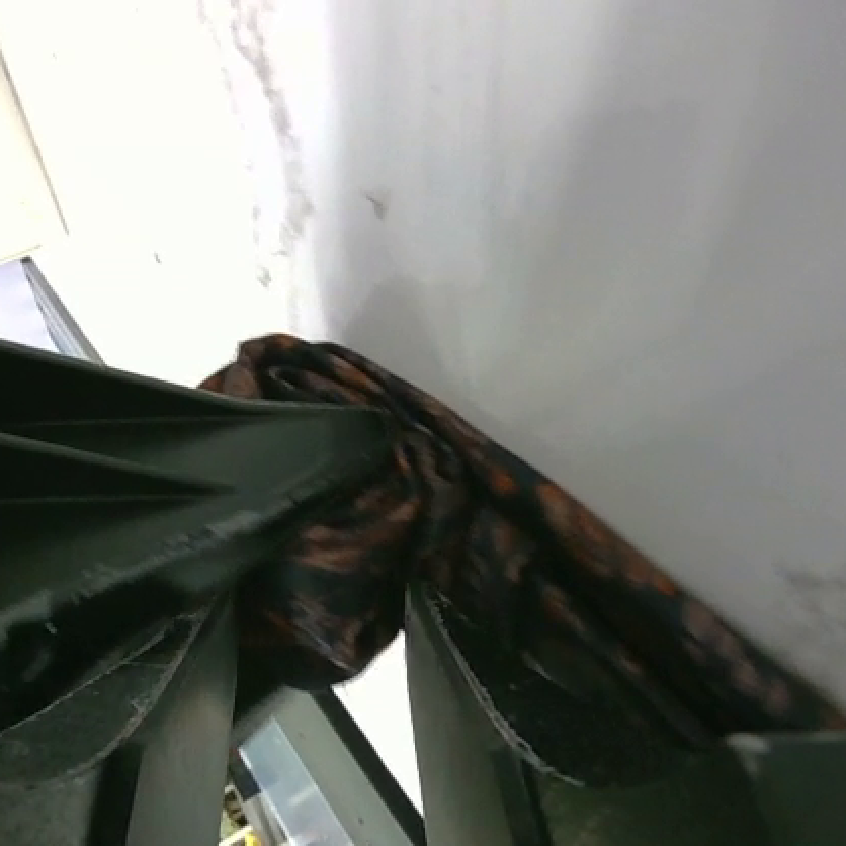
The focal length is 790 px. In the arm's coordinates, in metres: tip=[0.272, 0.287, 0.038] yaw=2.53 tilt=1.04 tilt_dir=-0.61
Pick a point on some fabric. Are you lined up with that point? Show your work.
Fabric: pixel (462, 517)
Where the gripper would land, going straight down: (320, 598)
Gap right in the picture ≈ 0.010 m
Gap up in the picture ≈ 0.020 m
Picture right, in the arm's axes = (cos(yaw), sin(yaw)) = (cos(2.53), sin(2.53)) = (-0.819, 0.574)
Picture up, in the arm's axes = (-sin(yaw), cos(yaw)) = (-0.574, -0.819)
Move = gap right · picture right + gap up · picture up = 0.010 · (-0.819, 0.574) + 0.020 · (-0.574, -0.819) = (-0.020, -0.011) m
Target = tip + move = (0.272, 0.287) + (-0.020, -0.011) = (0.252, 0.276) m
Length of the move = √((-0.020)² + (-0.011)²) = 0.023 m
Lined up (within 0.02 m)? 0.023 ≥ 0.02, so no
